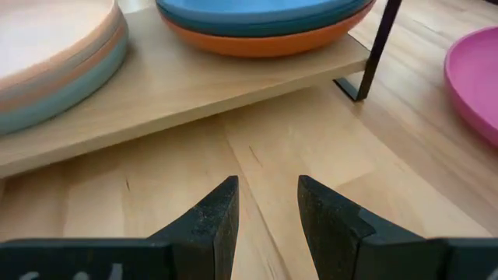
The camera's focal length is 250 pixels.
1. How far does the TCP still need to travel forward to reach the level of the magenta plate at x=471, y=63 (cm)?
16.4cm
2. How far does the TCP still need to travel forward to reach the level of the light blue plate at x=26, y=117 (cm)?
6.9cm
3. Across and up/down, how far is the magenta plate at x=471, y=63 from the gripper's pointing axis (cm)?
right 21.1cm / up 4.1cm
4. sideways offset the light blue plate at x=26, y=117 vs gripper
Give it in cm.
left 16.2cm
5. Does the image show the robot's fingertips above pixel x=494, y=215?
yes
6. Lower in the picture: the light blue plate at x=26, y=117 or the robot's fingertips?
the robot's fingertips
